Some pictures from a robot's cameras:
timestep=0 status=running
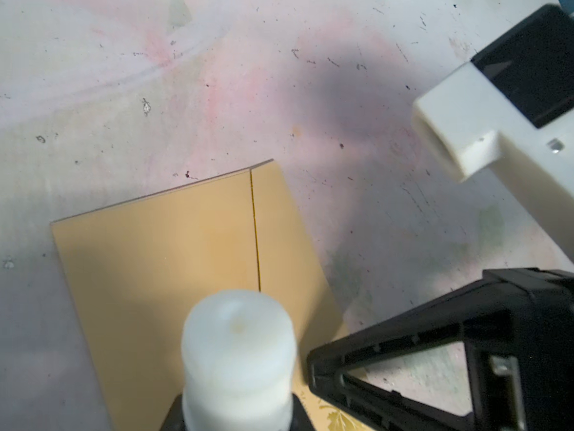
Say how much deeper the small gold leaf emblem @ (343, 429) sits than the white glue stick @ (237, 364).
9.2 centimetres

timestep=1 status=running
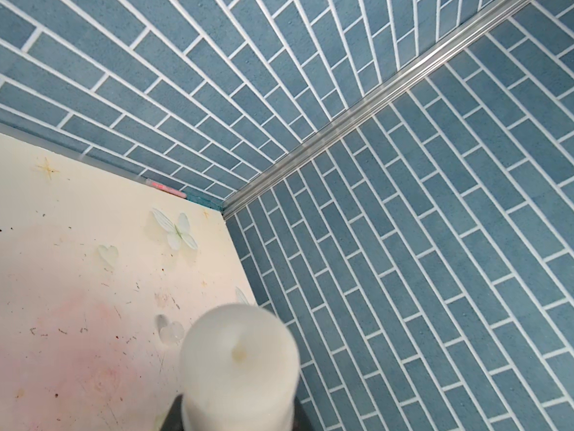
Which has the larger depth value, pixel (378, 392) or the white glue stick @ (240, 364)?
pixel (378, 392)

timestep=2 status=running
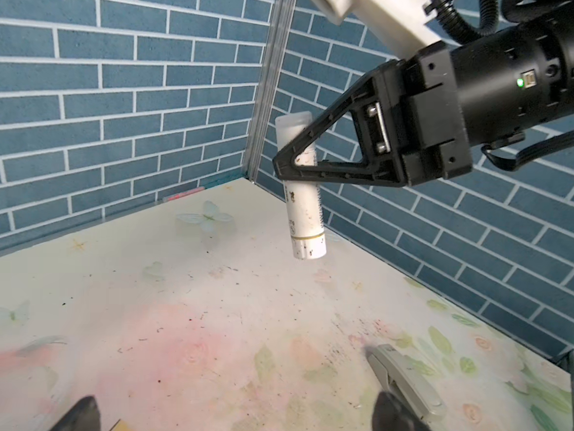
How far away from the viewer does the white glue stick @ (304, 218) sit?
24.3 centimetres

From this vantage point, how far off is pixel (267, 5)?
71.0 centimetres

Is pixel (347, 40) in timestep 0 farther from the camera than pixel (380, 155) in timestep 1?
no

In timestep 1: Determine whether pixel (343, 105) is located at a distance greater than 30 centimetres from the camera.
yes

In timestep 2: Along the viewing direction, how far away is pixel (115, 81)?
49.8 centimetres

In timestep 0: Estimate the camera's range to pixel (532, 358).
10.6 centimetres

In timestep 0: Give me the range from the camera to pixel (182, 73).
16.4 centimetres

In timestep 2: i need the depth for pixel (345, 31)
69.3 centimetres

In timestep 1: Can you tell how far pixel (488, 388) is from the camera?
63.8 centimetres

